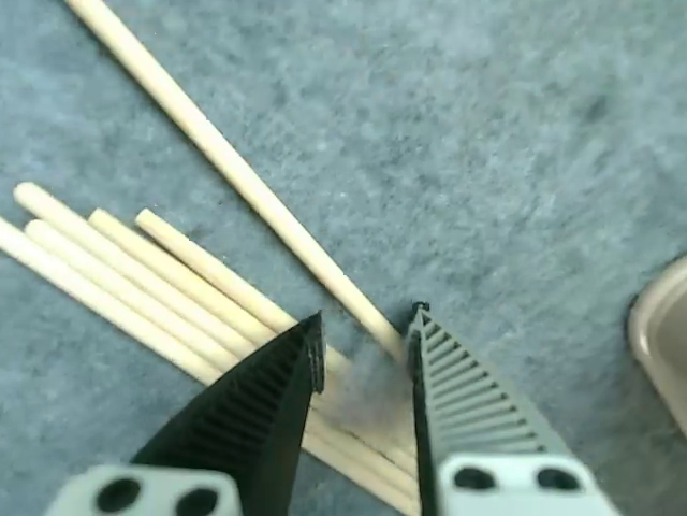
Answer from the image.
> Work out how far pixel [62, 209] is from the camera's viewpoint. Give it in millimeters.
About 111 millimeters from the camera.
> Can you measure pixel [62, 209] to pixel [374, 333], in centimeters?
Just about 8 centimeters.
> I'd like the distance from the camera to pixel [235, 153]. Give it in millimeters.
Somewhere near 109 millimeters.
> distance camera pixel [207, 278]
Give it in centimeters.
About 12 centimeters from the camera.
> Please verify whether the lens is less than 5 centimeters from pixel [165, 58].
nope
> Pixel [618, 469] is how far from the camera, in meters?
I'd say 0.15 meters.
